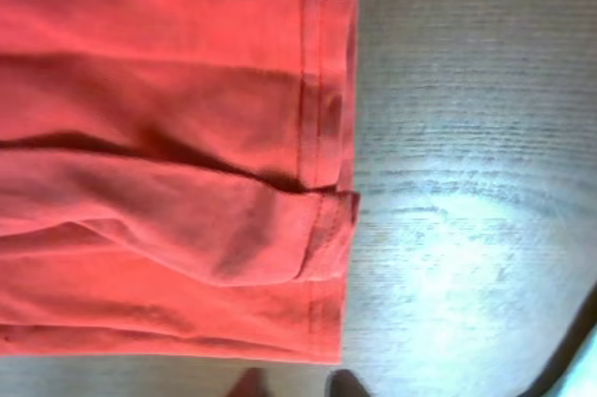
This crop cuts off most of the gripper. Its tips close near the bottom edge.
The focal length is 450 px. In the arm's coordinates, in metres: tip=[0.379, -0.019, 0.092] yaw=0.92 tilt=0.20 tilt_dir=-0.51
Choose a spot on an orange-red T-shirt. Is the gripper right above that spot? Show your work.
Orange-red T-shirt: pixel (108, 199)
Spot straight below the gripper: (291, 196)
Gap right in the image ~ -0.063 m
Gap up in the image ~ 0.000 m
Image right, in the arm's axes = (cos(yaw), sin(yaw)) = (cos(0.92), sin(0.92)) = (0.606, 0.796)
Image up, in the arm's axes = (-sin(yaw), cos(yaw)) = (-0.796, 0.606)
Move = gap right * image right + gap up * image up = -0.063 * (0.606, 0.796) + 0.000 * (-0.796, 0.606) = (-0.038, -0.050) m
New position = tip + move = (0.379, -0.019) + (-0.038, -0.050) = (0.341, -0.069) m
Length of the move = sqrt((-0.038)**2 + (-0.050)**2) = 0.063 m
Lined up (within 0.02 m)? 0.063 >= 0.02, so no
